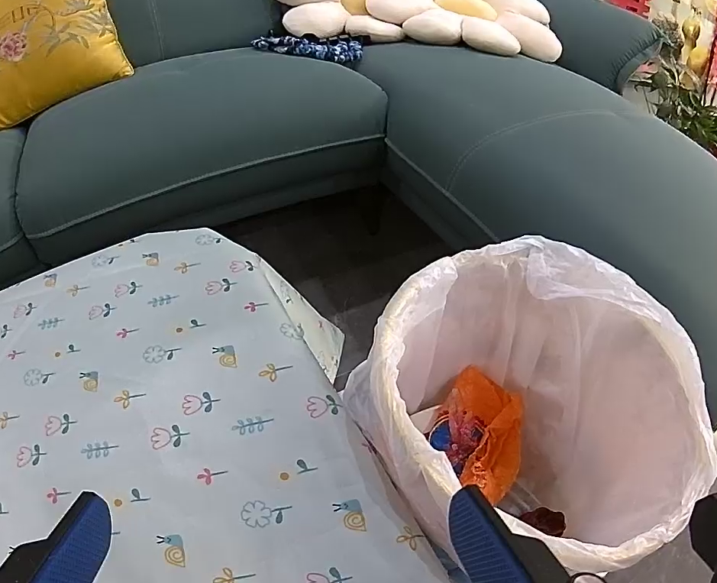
| distance from point (437, 300) to the floral-clothed table located at (138, 400) | 22.1 cm |
| depth at point (437, 300) | 34.6 cm |
| the floral-clothed table located at (138, 400) depth | 27.4 cm |
| point (28, 440) or point (670, 364) farther away | point (670, 364) |
| depth margin point (647, 118) over point (136, 322) | 53.1 cm |
